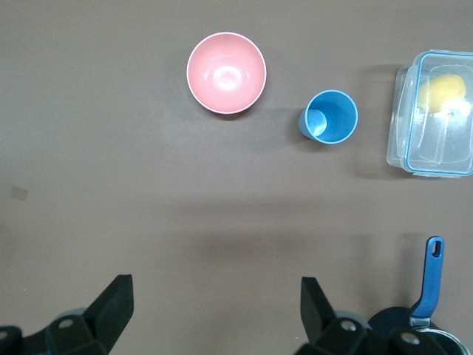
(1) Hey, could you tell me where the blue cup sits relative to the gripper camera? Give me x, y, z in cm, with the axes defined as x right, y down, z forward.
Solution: [16.8, -11.1, 52.8]
